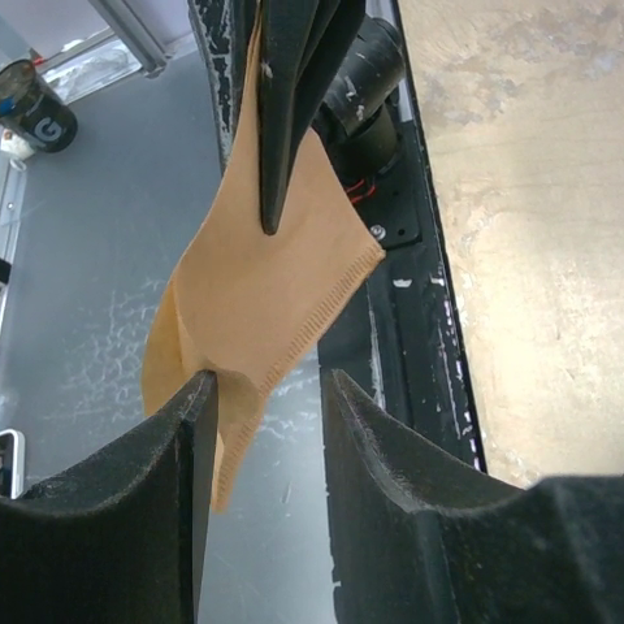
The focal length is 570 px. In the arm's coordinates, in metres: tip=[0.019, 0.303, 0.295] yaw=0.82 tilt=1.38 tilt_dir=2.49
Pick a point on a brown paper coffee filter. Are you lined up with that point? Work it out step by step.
Brown paper coffee filter: pixel (261, 286)
Going straight down, the gripper lands at: (460, 512)
Offset right in the image ≈ 0.000 m
Offset up in the image ≈ 0.026 m
Image right, in the arm's axes = (cos(yaw), sin(yaw)) = (cos(0.82), sin(0.82)) = (0.682, 0.731)
Image up, in the arm's axes = (-sin(yaw), cos(yaw)) = (-0.731, 0.682)
Move = offset right · image right + offset up · image up = 0.000 · (0.682, 0.731) + 0.026 · (-0.731, 0.682) = (-0.019, 0.018) m
New position = tip + move = (0.019, 0.303) + (-0.019, 0.018) = (0.000, 0.321) m
Length of the move = √((-0.019)² + 0.018²) = 0.026 m
Lined up (within 0.02 m)? 0.026 ≥ 0.02, so no
